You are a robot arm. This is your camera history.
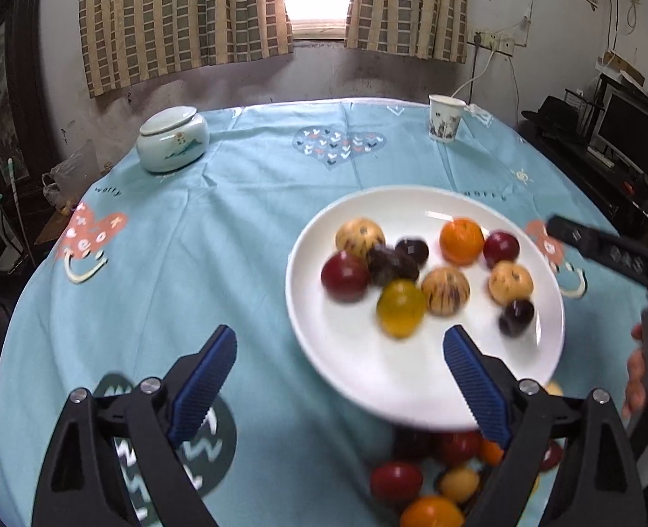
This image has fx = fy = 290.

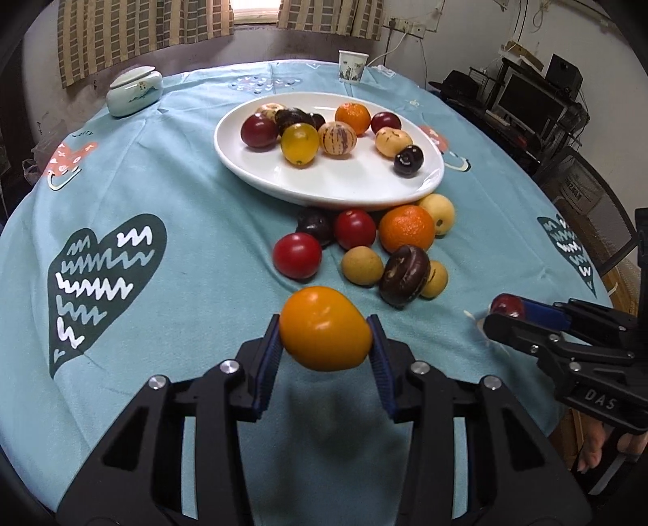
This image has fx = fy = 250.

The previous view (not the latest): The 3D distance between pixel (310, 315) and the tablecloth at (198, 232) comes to 7.1 inches.
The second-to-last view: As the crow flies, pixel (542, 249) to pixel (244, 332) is 14.0 inches.
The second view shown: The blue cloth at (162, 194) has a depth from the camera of 8.0 inches.
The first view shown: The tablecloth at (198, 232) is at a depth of 12.3 inches.
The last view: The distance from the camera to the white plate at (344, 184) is 9.1 inches.
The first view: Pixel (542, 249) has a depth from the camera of 11.2 inches.
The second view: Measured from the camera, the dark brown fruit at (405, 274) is 5.7 inches away.
